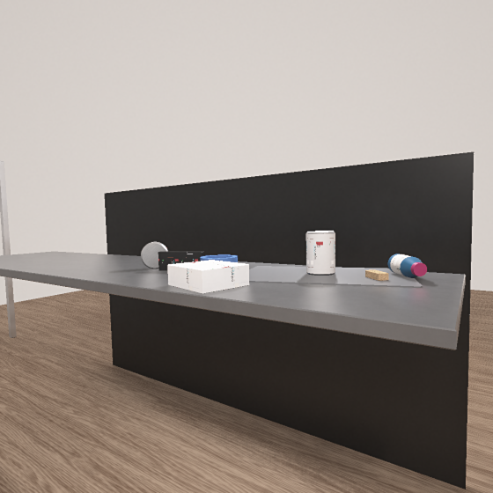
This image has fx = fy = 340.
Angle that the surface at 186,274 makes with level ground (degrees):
90
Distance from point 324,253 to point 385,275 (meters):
0.152
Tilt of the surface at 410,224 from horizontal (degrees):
90
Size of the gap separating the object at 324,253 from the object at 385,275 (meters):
0.077
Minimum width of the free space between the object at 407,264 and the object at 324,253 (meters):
0.131
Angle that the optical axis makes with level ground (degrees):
4
